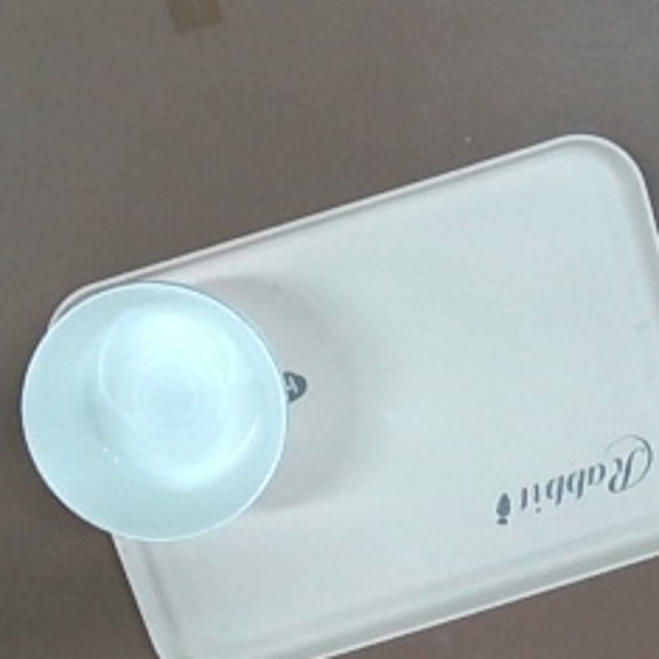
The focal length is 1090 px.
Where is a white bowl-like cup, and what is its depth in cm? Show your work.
Position in the image: (150, 388)
Edges: (23, 412), (284, 412)
Size in pixels = 284 - 23 = 261 px
Physical size ≈ 11.8 cm
Depth = focal length × physical size / size in pixels = 1090 × 11.8 / 261 = 49.3 cm
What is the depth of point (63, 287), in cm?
53.8
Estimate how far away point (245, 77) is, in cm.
52.3
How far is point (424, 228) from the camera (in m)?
0.538
